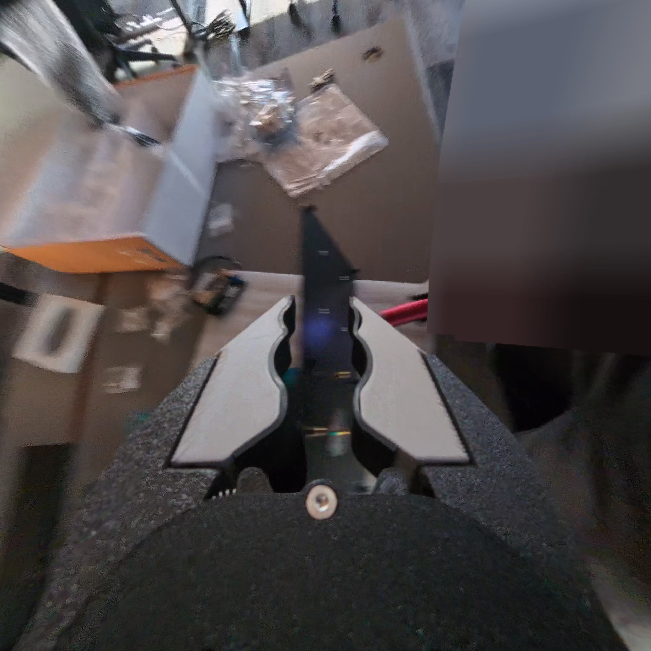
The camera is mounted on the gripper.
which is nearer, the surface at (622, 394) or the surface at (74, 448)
the surface at (622, 394)
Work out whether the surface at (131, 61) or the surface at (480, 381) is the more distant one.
the surface at (131, 61)
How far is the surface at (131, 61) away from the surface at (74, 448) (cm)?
256 cm
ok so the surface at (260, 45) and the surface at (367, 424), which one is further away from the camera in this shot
the surface at (260, 45)
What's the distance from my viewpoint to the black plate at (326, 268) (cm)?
28 cm
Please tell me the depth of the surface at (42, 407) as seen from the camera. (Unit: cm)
44 cm
